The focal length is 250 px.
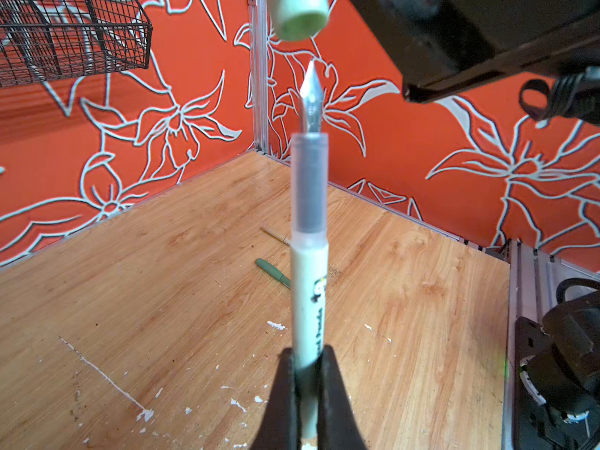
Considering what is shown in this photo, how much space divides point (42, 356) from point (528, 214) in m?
0.845

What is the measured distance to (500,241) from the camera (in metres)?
0.576

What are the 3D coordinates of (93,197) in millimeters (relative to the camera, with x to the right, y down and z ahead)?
(-422, -55, 520)

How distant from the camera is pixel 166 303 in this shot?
1.302 feet

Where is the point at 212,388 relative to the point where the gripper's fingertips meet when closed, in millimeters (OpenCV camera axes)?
(-108, 140, 224)

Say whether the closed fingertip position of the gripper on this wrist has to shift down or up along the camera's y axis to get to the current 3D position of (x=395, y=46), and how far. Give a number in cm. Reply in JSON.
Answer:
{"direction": "up", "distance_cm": 10.4}

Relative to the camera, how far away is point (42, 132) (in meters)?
0.421

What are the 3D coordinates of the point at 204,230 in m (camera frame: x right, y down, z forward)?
(-0.193, 0.008, 0.519)

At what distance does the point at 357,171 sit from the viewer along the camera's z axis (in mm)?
703

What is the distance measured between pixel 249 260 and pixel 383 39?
1.383ft

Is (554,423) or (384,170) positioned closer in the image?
(554,423)

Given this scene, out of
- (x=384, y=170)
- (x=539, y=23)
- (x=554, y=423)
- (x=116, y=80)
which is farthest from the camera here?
(x=384, y=170)

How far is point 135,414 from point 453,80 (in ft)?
1.331

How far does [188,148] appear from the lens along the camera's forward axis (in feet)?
2.130

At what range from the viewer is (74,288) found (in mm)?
408

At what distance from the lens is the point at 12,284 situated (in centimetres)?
40.6

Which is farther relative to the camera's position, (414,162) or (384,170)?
(384,170)

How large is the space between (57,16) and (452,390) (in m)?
0.748

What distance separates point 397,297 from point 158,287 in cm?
39.6

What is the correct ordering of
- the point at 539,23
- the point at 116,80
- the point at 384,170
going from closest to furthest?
the point at 539,23 → the point at 116,80 → the point at 384,170

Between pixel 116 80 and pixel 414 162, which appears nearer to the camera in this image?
pixel 116 80

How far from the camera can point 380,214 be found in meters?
0.592

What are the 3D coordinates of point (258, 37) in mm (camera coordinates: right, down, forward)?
(-109, -469, 660)

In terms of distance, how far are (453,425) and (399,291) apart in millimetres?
177

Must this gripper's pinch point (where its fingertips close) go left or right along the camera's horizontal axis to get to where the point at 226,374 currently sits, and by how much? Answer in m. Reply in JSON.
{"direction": "left", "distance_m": 0.094}

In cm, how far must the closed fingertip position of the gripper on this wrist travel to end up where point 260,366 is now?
28.0

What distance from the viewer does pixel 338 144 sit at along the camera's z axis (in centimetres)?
69.7
